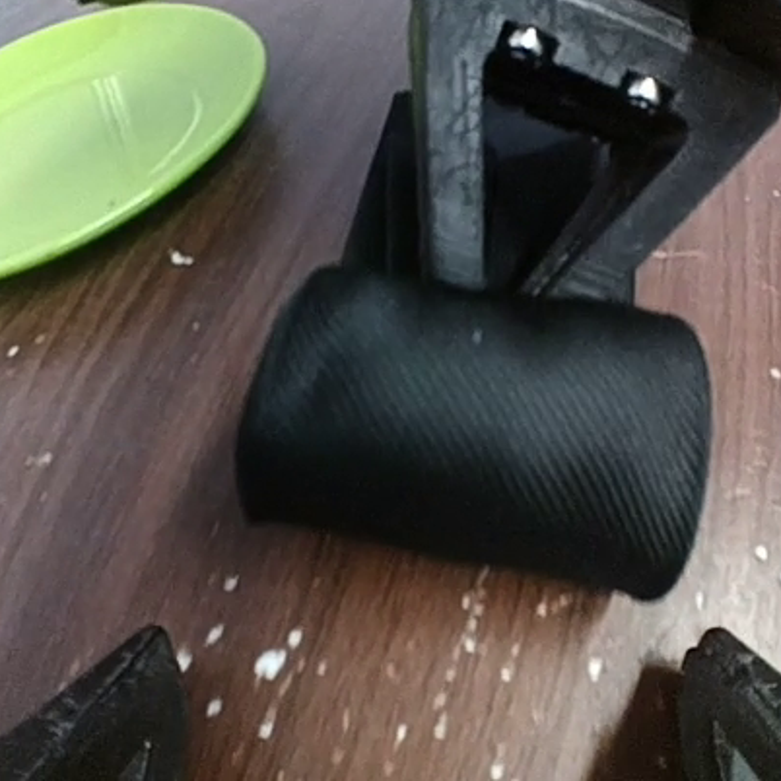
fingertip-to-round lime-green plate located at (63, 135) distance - 7.9 in
